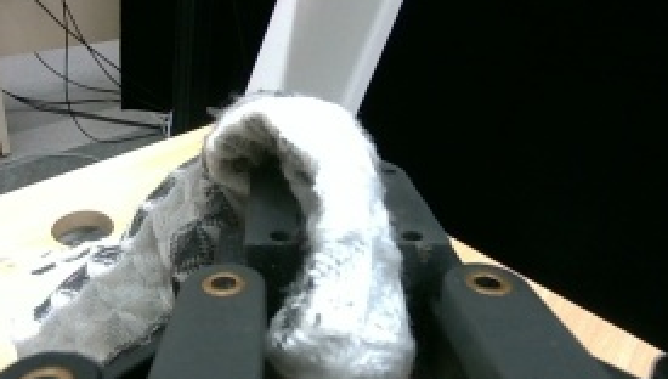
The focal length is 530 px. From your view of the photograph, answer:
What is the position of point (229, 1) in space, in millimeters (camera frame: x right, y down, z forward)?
(-282, -507, 1376)

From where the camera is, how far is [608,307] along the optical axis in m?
1.113

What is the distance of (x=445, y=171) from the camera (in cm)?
121.1

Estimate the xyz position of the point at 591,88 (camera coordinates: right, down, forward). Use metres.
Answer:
(0.464, -0.184, 0.996)

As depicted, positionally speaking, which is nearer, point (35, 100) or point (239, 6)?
point (239, 6)

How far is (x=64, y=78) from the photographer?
2.091 m

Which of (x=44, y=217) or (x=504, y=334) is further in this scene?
(x=44, y=217)

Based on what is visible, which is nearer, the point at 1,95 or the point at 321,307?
the point at 321,307

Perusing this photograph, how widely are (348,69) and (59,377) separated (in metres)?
0.108

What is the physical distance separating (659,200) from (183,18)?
1186 millimetres

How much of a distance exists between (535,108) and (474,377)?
1.079m

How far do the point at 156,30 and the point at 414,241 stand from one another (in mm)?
1541

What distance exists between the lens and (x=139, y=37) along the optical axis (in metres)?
1.446

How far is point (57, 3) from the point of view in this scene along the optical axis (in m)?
1.472

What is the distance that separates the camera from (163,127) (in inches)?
75.78

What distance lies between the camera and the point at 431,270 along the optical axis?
8.3 centimetres

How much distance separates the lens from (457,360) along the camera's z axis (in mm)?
71
